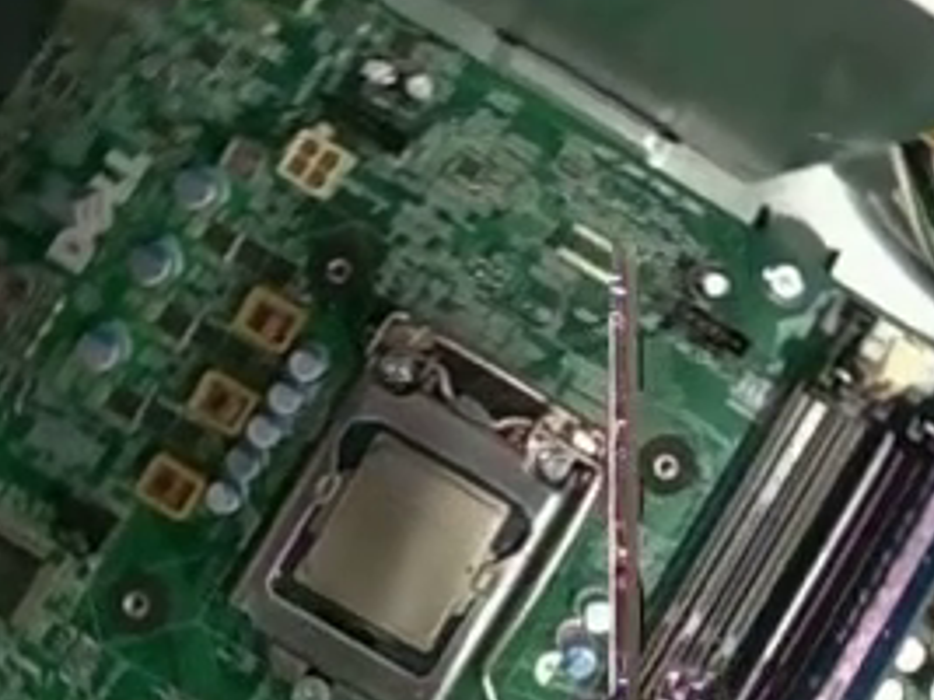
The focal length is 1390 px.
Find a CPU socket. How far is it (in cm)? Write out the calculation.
Location: (425, 519)
Endpoints: (333, 679), (510, 377)
Size in pixels = √((510 - 333)² + (679 - 377)²) = 350 px
True size ≈ 6.6 cm
Distance from the camera = focal length × true size / size in pixels = 1390 × 6.6 / 350 = 26.2 cm
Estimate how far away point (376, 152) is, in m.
0.274
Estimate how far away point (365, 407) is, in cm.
26.5
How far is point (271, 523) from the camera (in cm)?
26.5
